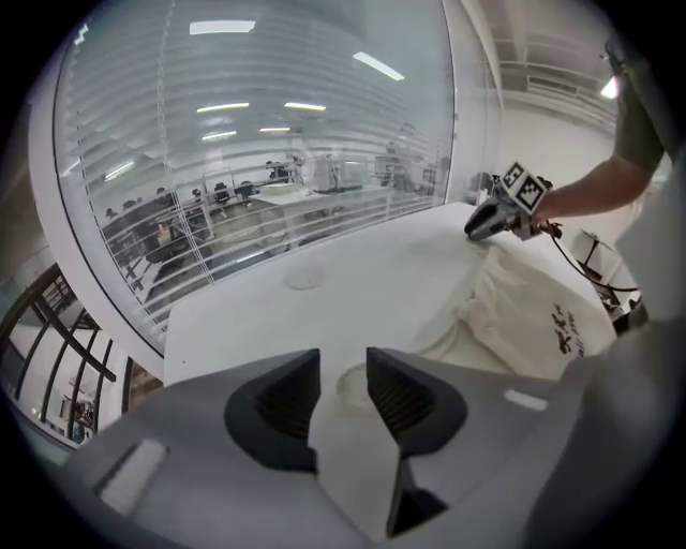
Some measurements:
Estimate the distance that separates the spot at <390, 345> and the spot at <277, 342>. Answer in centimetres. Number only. 11
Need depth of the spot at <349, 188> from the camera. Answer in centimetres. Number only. 32
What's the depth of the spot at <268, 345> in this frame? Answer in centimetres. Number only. 14
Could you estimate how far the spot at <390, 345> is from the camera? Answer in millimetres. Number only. 138
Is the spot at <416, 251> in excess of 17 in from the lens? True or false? False
